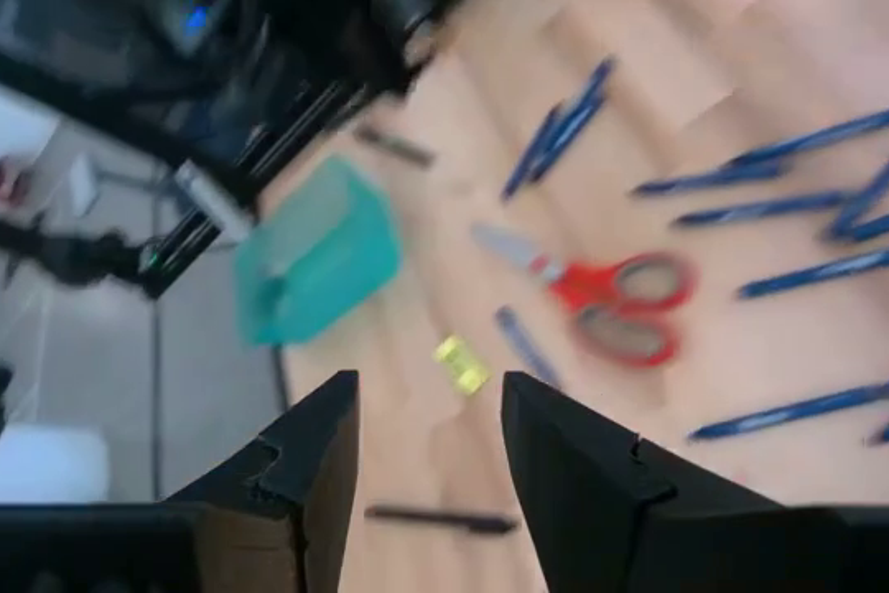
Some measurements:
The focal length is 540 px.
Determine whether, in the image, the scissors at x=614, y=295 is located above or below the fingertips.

Above

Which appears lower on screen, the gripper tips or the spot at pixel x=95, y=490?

The spot at pixel x=95, y=490

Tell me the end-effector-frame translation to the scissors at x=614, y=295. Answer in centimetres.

14.5 cm to the right, 6.8 cm down, 24.4 cm forward

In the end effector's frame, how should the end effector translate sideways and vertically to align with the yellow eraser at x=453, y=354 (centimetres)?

4.5 cm to the right, 13.9 cm down

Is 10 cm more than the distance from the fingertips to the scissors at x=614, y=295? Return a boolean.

False

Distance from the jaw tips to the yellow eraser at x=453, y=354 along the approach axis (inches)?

11.7 in

